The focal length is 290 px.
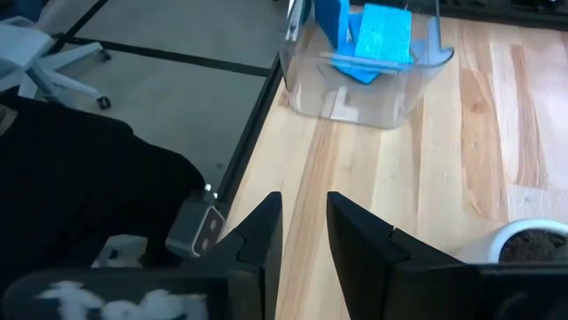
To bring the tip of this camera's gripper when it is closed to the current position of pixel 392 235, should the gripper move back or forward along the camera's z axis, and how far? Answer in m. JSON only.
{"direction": "back", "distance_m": 0.038}

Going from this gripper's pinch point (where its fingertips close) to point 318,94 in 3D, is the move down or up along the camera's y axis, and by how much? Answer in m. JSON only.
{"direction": "up", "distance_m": 0.091}

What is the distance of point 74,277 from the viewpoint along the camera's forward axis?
1.33 inches

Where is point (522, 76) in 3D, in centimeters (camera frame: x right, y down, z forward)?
(32.0, -11.0, 38.2)

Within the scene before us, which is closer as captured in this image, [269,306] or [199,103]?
[269,306]

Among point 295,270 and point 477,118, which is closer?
point 295,270

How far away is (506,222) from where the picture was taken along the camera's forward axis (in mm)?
285

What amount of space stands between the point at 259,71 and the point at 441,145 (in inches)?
55.28

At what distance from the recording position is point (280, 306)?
10.14 inches

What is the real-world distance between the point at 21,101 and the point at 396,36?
0.802 meters

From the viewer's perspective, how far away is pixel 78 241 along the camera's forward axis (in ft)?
1.726

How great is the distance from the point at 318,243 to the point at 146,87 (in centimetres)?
161.1

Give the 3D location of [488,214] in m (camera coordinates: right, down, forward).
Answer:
(0.208, 0.057, 0.290)

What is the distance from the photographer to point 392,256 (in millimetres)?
62

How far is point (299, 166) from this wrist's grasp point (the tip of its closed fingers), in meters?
0.220

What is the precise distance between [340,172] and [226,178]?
0.127m

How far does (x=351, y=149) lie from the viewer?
336 millimetres

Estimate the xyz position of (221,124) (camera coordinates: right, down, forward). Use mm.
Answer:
(-306, -167, 1435)

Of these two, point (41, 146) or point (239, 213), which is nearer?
point (239, 213)

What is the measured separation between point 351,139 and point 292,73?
104 mm

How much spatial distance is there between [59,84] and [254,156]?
1622mm

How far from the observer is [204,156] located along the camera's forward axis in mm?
1348

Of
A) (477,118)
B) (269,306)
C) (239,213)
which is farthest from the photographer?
(477,118)

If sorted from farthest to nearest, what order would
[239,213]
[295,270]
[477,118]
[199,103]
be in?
[199,103]
[477,118]
[239,213]
[295,270]

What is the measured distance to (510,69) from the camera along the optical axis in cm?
38.9

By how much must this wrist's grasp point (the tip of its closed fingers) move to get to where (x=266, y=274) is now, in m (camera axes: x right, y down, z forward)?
(-0.014, 0.007, -0.046)

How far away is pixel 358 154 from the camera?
1.093ft
